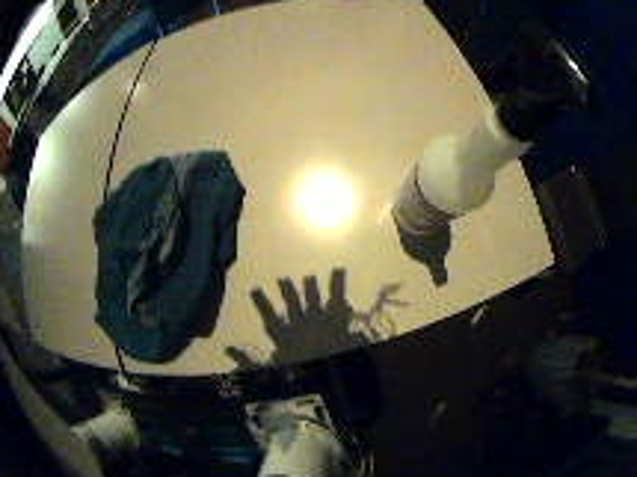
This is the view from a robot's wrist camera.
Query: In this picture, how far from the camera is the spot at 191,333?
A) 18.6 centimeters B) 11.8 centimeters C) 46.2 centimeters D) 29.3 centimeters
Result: D) 29.3 centimeters
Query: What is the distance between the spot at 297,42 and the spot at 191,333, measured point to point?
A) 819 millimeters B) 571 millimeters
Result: B) 571 millimeters
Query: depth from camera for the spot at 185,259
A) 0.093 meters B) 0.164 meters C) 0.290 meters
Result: C) 0.290 meters
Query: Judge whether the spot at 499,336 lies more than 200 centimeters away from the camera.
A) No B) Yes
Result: A) No
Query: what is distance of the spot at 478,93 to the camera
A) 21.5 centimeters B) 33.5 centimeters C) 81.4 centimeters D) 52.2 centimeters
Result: B) 33.5 centimeters
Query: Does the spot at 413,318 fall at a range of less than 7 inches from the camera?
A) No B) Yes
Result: A) No
